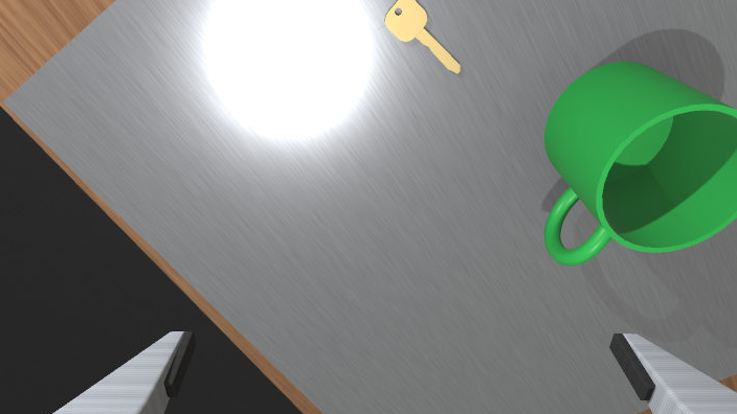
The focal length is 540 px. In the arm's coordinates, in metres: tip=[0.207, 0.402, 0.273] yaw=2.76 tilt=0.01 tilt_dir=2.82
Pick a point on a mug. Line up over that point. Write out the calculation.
Mug: pixel (656, 170)
Where the gripper would land: (370, 69)
Offset right in the picture: about 0.181 m
Offset up in the picture: about -0.058 m
Picture right, in the arm's axes = (cos(yaw), sin(yaw)) = (cos(2.76), sin(2.76)) = (-0.928, 0.372)
Picture up, in the arm's axes = (-sin(yaw), cos(yaw)) = (-0.372, -0.928)
Move = offset right * picture right + offset up * picture up = 0.181 * (-0.928, 0.372) + (-0.058) * (-0.372, -0.928) = (-0.146, 0.121) m
Goal = tip + move = (0.207, 0.402) + (-0.146, 0.121) = (0.061, 0.523) m
Distance to move = sqrt((-0.146)^2 + 0.121^2) = 0.190 m
Lined up before moving (within 0.02 m)? 0.190 >= 0.02, so no
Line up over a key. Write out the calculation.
Key: pixel (415, 28)
Where the gripper would land: (370, 69)
Offset right in the picture: about 0.026 m
Offset up in the picture: about 0.024 m
Picture right, in the arm's axes = (cos(yaw), sin(yaw)) = (cos(2.76), sin(2.76)) = (-0.928, 0.372)
Picture up, in the arm's axes = (-sin(yaw), cos(yaw)) = (-0.372, -0.928)
Move = offset right * picture right + offset up * picture up = 0.026 * (-0.928, 0.372) + 0.024 * (-0.372, -0.928) = (-0.033, -0.013) m
Goal = tip + move = (0.207, 0.402) + (-0.033, -0.013) = (0.174, 0.389) m
Distance to move = sqrt((-0.033)^2 + (-0.013)^2) = 0.035 m
Lined up before moving (within 0.02 m)? 0.035 >= 0.02, so no
